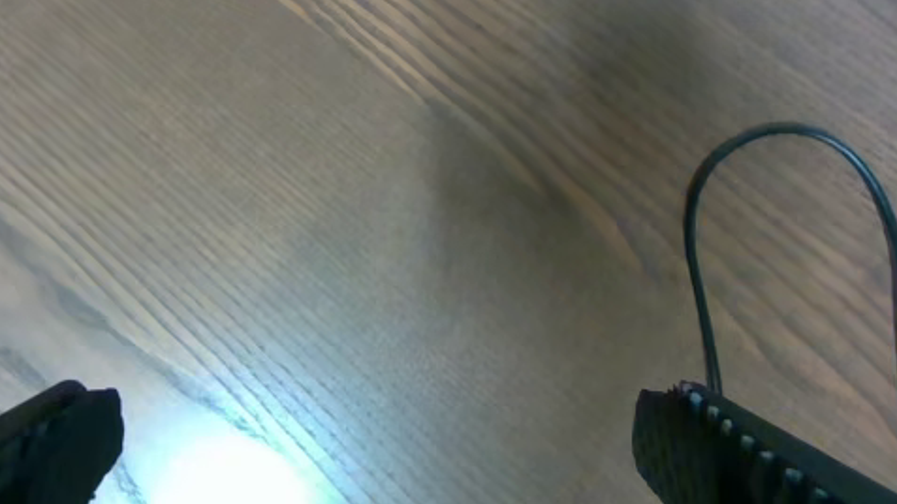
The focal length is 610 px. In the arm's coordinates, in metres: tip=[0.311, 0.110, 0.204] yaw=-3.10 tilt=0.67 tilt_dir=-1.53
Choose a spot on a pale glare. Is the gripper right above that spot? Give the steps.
Pale glare: at (236, 495)
Where the gripper would land: (378, 361)
Gap right in the picture ~ -0.069 m
Gap up in the picture ~ -0.064 m
Picture right, in the arm's axes = (cos(yaw), sin(yaw)) = (cos(-3.10), sin(-3.10)) = (-0.999, -0.042)
Picture up, in the arm's axes = (-sin(yaw), cos(yaw)) = (0.042, -0.999)
Move = gap right * picture right + gap up * picture up = -0.069 * (-0.999, -0.042) + (-0.064) * (0.042, -0.999) = (0.066, 0.067) m
New position = tip + move = (0.311, 0.110) + (0.066, 0.067) = (0.377, 0.177) m
Distance to move = sqrt(0.066**2 + 0.067**2) = 0.094 m
Lined up (within 0.02 m)? 0.094 >= 0.02, so no
